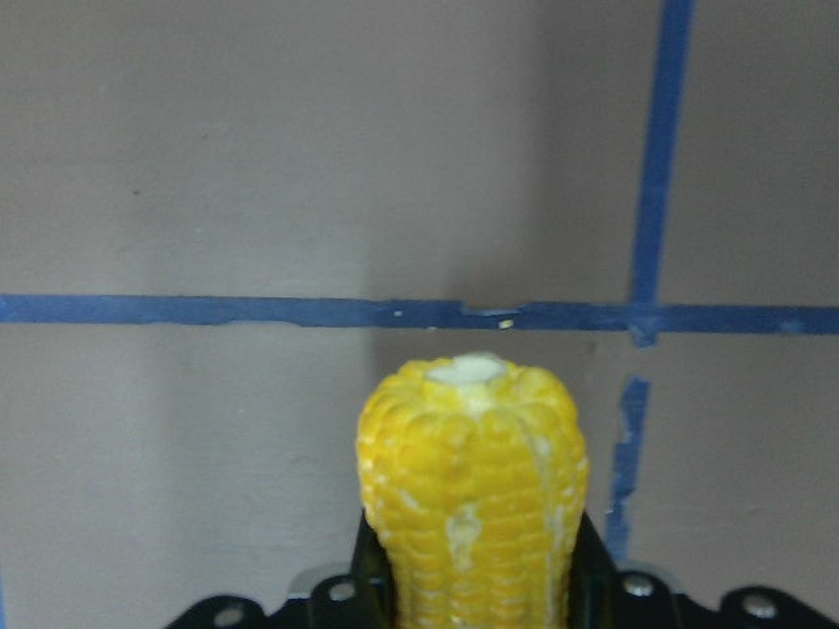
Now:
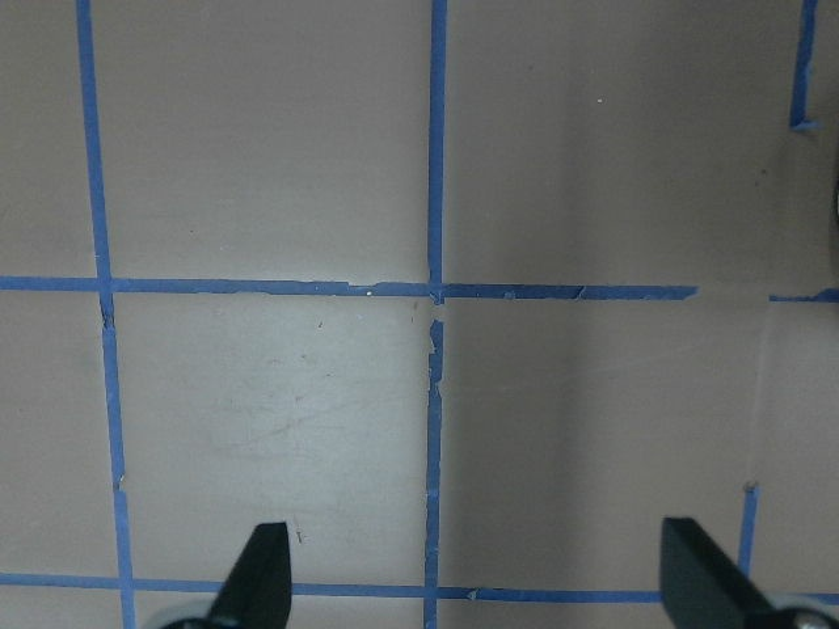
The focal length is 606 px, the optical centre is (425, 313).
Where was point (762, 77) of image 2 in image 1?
out of view
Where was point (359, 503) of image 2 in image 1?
out of view
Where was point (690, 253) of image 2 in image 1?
out of view
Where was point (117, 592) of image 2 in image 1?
out of view
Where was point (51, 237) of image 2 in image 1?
out of view
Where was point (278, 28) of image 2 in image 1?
out of view
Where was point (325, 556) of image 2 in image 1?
out of view
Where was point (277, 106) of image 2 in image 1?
out of view
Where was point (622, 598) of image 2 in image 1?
out of view
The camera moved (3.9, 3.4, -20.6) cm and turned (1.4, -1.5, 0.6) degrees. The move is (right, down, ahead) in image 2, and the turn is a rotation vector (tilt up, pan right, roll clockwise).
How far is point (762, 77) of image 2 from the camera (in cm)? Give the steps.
Same point in image 1: out of view, so can't triangulate
Depth ~ 40.4 cm
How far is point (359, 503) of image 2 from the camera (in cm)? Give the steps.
Same point in image 1: out of view, so can't triangulate
Depth ~ 46.2 cm
